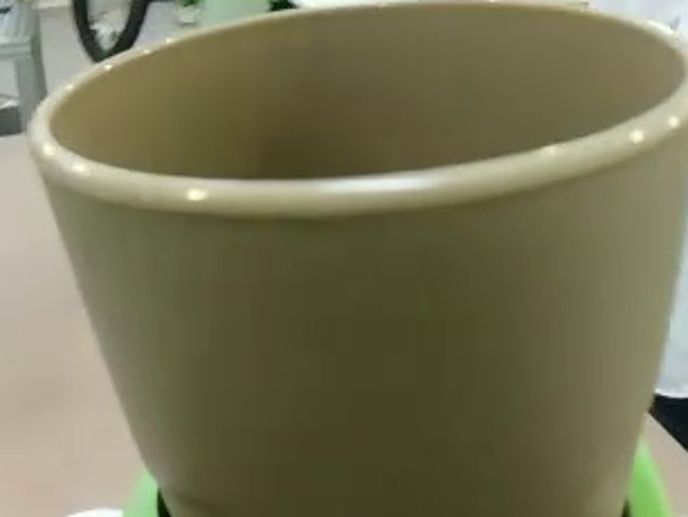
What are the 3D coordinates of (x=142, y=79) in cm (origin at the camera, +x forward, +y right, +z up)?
(10.8, -2.8, 2.5)

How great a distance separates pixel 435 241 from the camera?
0.199 ft

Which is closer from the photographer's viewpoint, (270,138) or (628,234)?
(628,234)

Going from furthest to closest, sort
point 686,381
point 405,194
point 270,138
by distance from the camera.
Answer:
point 686,381 > point 270,138 > point 405,194

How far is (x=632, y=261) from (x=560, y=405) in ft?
0.050

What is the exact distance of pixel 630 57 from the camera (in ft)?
0.315

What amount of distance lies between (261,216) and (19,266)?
2.628ft

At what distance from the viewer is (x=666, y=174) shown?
0.068 m

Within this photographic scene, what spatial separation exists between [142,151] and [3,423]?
21.55 inches

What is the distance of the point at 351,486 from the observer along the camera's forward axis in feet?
0.247

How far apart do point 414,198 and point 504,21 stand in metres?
0.064

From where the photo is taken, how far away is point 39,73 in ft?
8.069

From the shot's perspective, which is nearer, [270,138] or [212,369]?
[212,369]

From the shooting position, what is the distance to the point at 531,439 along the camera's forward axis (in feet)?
0.245

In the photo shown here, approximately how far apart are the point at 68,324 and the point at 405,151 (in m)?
0.631

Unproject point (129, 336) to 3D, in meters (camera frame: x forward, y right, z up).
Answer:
(0.075, -0.021, -0.008)

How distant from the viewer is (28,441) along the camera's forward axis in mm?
567

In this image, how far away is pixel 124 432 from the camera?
579mm

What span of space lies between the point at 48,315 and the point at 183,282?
69.9cm

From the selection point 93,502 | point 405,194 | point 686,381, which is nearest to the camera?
point 405,194

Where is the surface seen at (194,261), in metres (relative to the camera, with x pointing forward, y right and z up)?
(0.064, -0.012, 0.000)

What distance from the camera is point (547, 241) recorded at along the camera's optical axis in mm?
63

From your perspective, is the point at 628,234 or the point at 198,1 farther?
the point at 198,1
